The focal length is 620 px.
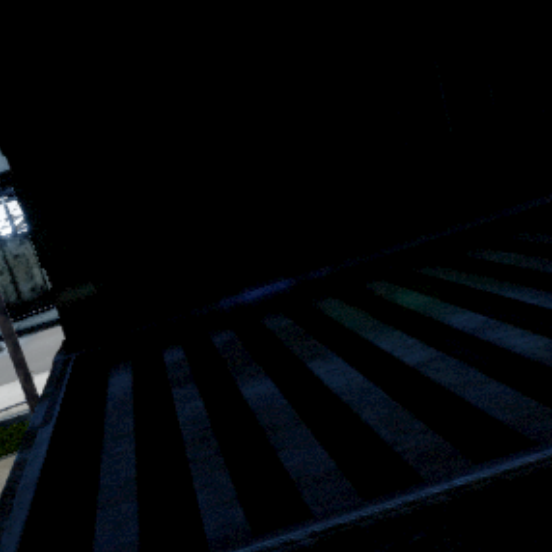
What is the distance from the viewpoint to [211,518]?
5.52ft

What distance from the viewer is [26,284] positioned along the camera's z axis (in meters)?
24.7

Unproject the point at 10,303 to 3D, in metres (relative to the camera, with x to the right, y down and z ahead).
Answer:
(-11.32, 1.21, 24.62)

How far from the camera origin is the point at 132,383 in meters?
3.00

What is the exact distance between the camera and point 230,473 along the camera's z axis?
74.7 inches

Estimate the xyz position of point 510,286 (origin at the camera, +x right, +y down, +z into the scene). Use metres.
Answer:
(1.00, 0.05, 2.99)

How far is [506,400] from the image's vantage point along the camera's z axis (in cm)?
197

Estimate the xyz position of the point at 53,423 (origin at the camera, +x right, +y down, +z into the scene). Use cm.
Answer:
(-91, 61, 238)

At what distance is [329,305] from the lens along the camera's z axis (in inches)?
136

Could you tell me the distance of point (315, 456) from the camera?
189cm

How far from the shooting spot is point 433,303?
303 centimetres

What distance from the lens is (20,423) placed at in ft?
39.3
